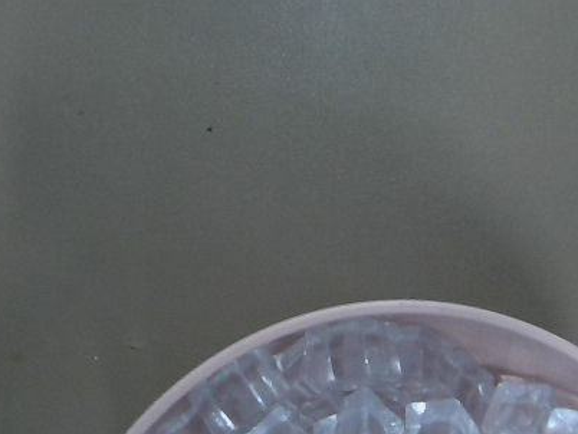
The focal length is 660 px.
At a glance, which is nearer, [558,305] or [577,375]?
[577,375]

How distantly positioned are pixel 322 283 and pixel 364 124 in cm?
7.1

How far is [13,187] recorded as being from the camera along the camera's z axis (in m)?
0.270

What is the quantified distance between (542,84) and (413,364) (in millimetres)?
144

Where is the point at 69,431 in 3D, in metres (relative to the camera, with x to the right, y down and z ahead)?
(-0.090, 0.088, 0.271)

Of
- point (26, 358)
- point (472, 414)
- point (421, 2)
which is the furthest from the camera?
point (421, 2)

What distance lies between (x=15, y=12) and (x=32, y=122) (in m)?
0.048

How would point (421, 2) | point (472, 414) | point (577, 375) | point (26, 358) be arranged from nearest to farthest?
point (577, 375), point (472, 414), point (26, 358), point (421, 2)

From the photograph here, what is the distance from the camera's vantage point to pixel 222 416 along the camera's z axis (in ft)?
0.723

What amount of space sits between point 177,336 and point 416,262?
106 millimetres

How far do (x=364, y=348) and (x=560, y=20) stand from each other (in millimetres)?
177

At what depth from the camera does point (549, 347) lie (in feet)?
0.652

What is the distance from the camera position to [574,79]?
0.300 meters

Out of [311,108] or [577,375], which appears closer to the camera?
[577,375]

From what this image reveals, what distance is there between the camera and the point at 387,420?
23.1 cm

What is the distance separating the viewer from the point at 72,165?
0.273 meters

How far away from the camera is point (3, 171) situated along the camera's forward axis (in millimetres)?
270

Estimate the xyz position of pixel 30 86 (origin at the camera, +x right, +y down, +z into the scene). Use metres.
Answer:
(-0.109, -0.055, 0.271)

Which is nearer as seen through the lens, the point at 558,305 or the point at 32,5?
the point at 32,5

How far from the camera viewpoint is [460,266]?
29.3 centimetres

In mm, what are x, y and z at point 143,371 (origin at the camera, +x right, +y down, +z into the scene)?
(-61, 64, 275)

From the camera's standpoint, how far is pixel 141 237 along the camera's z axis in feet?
0.907

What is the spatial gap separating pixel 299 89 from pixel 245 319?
0.331 feet
